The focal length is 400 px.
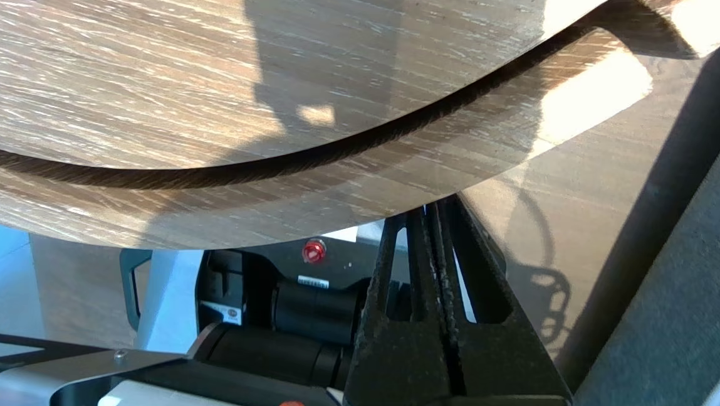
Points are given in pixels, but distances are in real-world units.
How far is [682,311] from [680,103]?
32.5cm

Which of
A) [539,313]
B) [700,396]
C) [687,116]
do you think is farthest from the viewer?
[539,313]

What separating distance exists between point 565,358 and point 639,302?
10.45 inches

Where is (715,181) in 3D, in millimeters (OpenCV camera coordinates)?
(468, -28, 514)

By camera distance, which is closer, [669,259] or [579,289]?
[669,259]

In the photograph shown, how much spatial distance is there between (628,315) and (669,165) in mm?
256

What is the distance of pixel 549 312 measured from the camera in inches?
31.43

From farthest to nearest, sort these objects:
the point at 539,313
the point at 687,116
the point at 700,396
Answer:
1. the point at 539,313
2. the point at 687,116
3. the point at 700,396

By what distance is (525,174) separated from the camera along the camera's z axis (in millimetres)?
698

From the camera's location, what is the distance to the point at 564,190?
2.302 ft

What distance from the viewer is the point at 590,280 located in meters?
0.75

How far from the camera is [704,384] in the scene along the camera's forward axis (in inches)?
17.94

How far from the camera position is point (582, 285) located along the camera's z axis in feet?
2.50

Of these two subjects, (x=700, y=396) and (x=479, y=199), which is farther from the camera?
(x=479, y=199)

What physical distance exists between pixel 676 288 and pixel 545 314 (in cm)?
29.0

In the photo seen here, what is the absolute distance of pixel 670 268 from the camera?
562 mm

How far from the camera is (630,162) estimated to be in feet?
2.17

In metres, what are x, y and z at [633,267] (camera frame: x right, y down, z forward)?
(0.500, 0.118, 0.724)

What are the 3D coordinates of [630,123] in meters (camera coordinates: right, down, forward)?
(0.439, -0.129, 0.639)

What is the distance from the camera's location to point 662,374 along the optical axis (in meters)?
0.53

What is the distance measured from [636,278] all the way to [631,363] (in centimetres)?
19.2

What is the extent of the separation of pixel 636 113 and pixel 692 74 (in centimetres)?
9.0

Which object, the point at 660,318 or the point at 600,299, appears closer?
the point at 660,318
